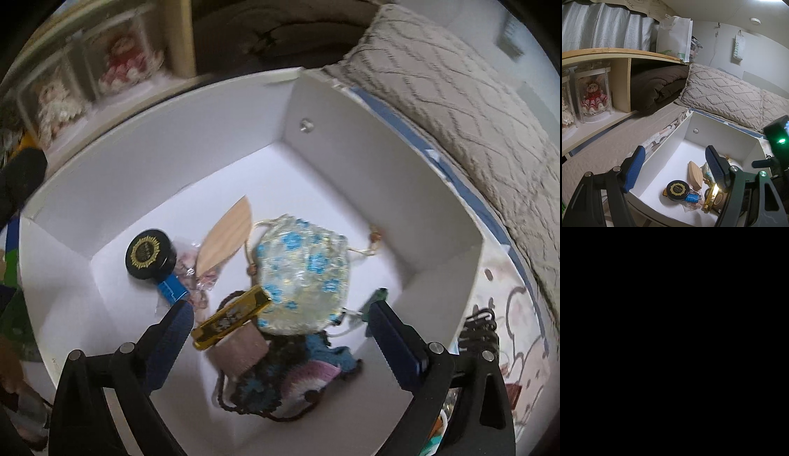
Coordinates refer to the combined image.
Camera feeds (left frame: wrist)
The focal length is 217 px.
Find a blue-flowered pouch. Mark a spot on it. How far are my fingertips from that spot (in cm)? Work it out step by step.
Where the fingertips would meet: pixel (283, 300), depth ≈ 12.9 cm
Blue-flowered pouch: pixel (305, 274), depth ≈ 19.1 cm
Forward = object depth - fingertip depth = 19.1 - 12.9 = 6.2 cm
Right of the fingertips ≈ 1.9 cm
Down from the fingertips ≈ -0.7 cm
Straight-line distance = √(forward² + right² + down²) = √(6.2² + 1.9² + (-0.7)²) = 6.5 cm
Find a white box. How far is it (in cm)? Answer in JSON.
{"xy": [174, 147], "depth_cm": 17.0}
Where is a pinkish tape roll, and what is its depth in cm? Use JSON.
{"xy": [241, 345], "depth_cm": 14.1}
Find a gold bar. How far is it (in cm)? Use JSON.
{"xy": [231, 317], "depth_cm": 16.7}
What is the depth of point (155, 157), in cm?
16.0
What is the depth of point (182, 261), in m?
0.18
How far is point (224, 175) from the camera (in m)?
0.24
